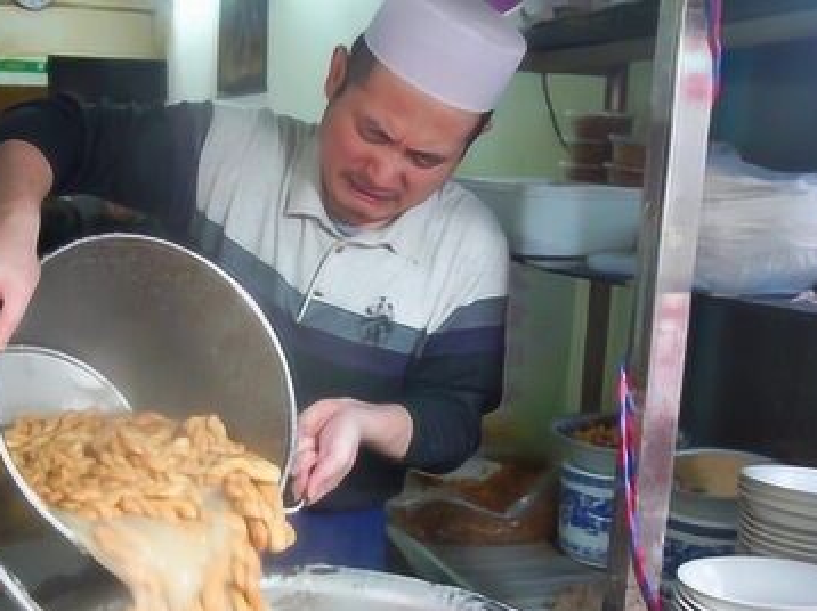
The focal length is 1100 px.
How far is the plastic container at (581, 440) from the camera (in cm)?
204.0
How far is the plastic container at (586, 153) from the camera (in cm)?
216.2
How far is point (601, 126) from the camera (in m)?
2.148
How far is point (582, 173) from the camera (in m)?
2.162
